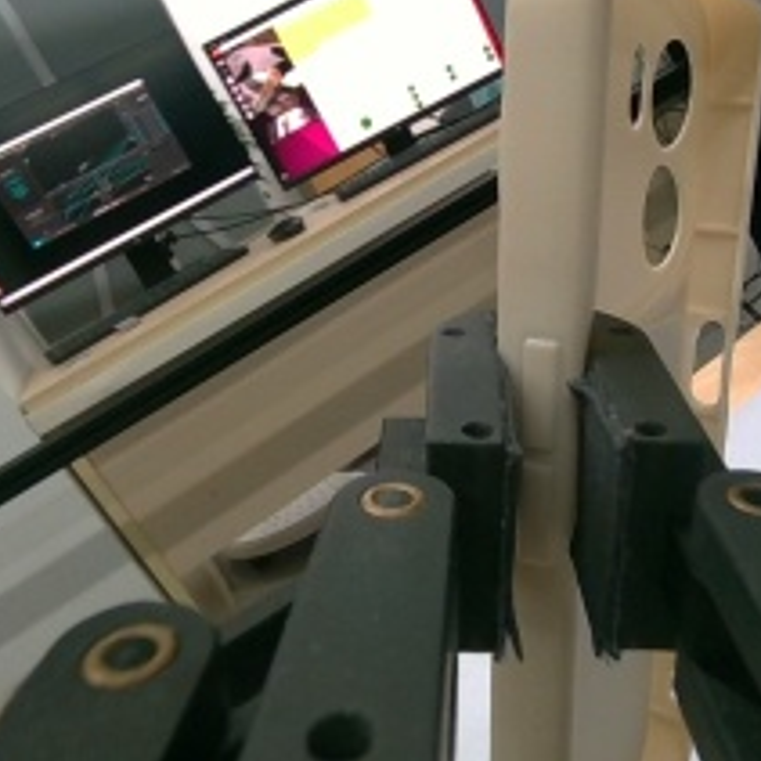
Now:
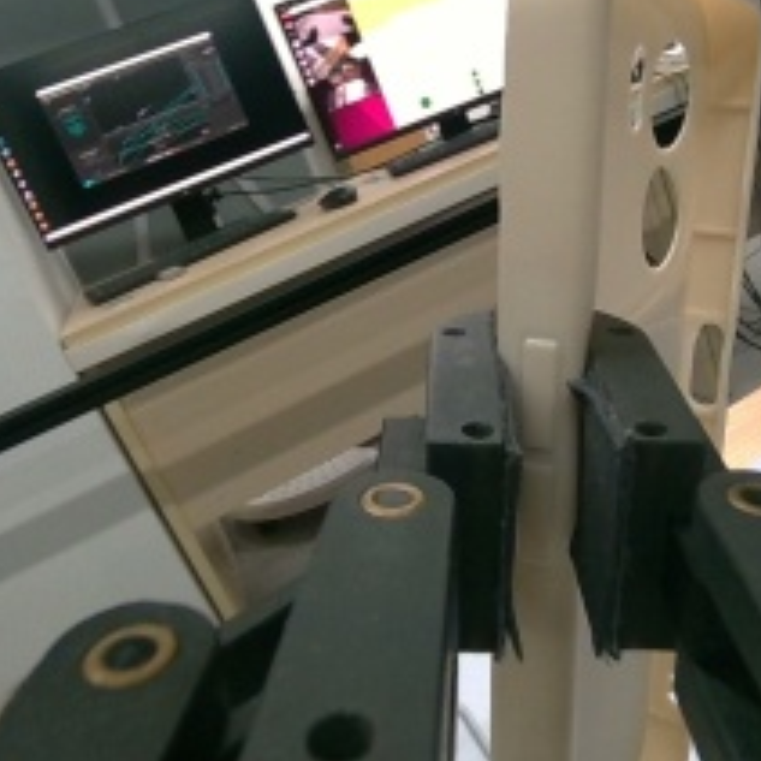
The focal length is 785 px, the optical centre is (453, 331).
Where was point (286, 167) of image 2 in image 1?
[236, 203]
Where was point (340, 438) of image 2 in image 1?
[320, 465]
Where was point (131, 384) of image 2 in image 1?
[97, 438]
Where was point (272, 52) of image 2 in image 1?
[207, 91]
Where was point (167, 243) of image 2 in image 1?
[127, 292]
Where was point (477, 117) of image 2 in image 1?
[420, 131]
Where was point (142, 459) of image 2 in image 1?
[118, 514]
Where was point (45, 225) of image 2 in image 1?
out of view
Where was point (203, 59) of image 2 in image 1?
[138, 106]
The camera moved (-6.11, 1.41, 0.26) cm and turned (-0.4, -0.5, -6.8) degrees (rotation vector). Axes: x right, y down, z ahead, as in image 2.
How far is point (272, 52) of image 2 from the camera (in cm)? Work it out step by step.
Match in image 1: (207, 91)
Lens distortion: small
Without the rotation = (207, 91) rotated by (0.4, 0.5, 6.8) degrees = (244, 59)
Shift in x = 244 - 272 = -28 px
Pixels from centre = 244 - 453 = -209 px
Depth = (focal length * move right - pixels from centre * move ahead) / shift = (785 * (-6.11) - (-209) * 0.26) / (-28) = (-4796.35 - (-54.34)) / (-28) = -4742.01 / (-28) = 169.4 cm
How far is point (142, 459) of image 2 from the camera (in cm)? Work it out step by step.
Match in image 1: (118, 514)
Lens distortion: small
Without the rotation = (118, 514) rotated by (0.4, 0.5, 6.8) degrees = (108, 467)
Shift in x = 108 - 142 = -34 px
Pixels from centre = 108 - 453 = -345 px
Depth = (focal length * move right - pixels from centre * move ahead) / shift = (785 * (-6.11) - (-345) * 0.26) / (-34) = (-4796.35 - (-89.7)) / (-34) = -4706.65 / (-34) = 138.4 cm
